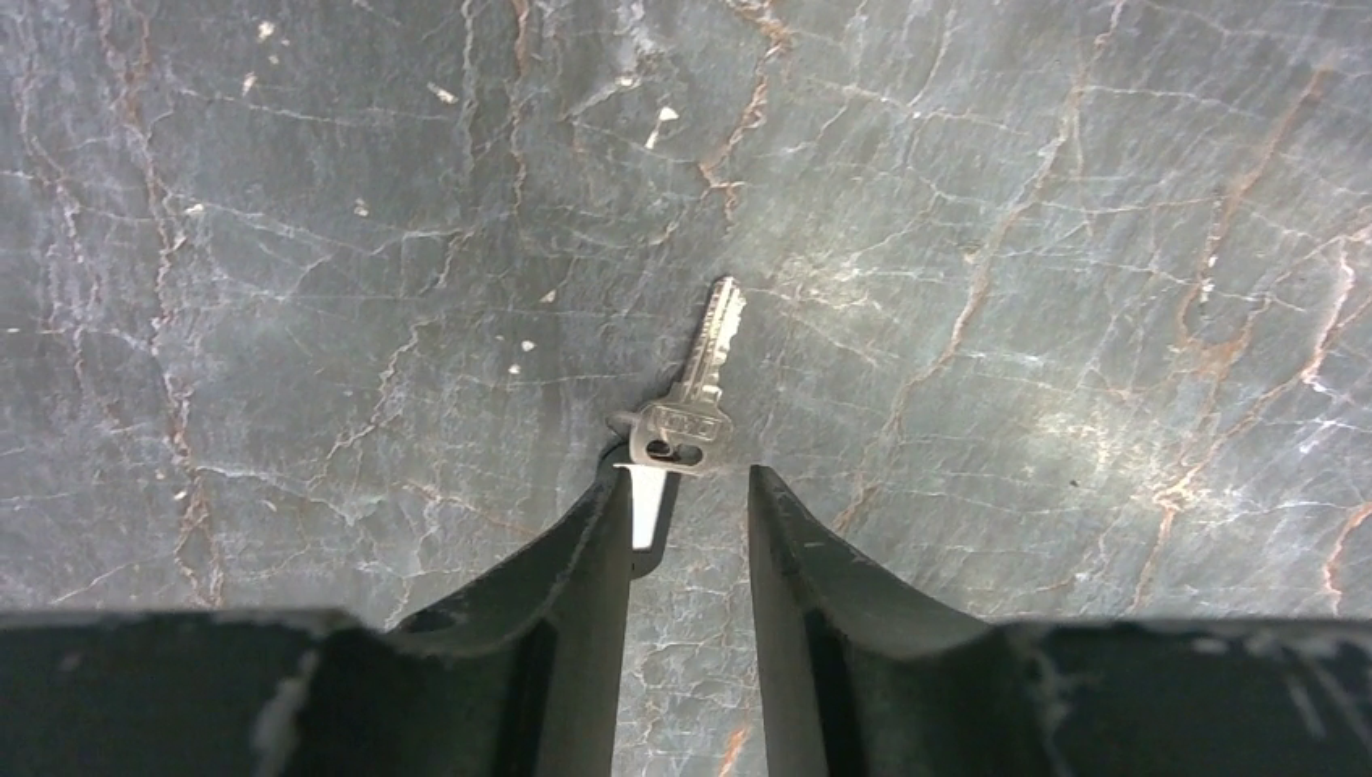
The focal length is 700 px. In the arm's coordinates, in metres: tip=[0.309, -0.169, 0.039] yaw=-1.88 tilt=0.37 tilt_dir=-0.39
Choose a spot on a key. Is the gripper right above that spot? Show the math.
Key: at (696, 395)
Where the gripper would land: (685, 413)
Offset right in the image: about 0.003 m
Offset up in the image: about 0.005 m
Image right, in the arm's axes = (cos(yaw), sin(yaw)) = (cos(-1.88), sin(-1.88)) = (-0.304, -0.953)
Image up, in the arm's axes = (-sin(yaw), cos(yaw)) = (0.953, -0.304)
Move = offset right * image right + offset up * image up = 0.003 * (-0.304, -0.953) + 0.005 * (0.953, -0.304) = (0.004, -0.004) m
Target = tip + move = (0.309, -0.169) + (0.004, -0.004) = (0.313, -0.173) m
Length of the move = sqrt(0.004^2 + (-0.004)^2) = 0.006 m
Lined up (within 0.02 m)? 0.006 < 0.02, so yes
